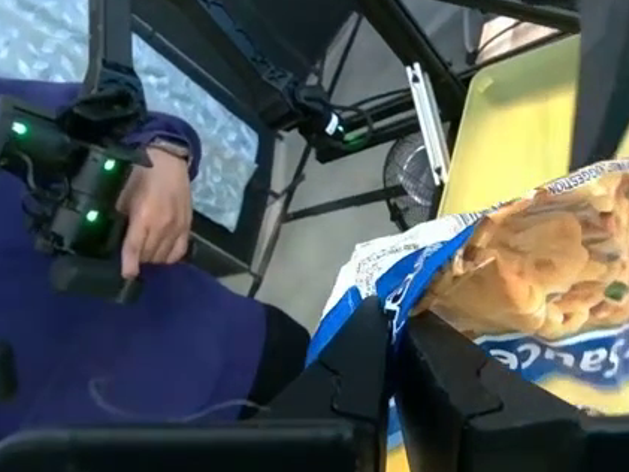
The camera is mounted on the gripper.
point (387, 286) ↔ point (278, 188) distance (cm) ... 281
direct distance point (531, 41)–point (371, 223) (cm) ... 150
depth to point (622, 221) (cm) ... 12
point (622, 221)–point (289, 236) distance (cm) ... 242
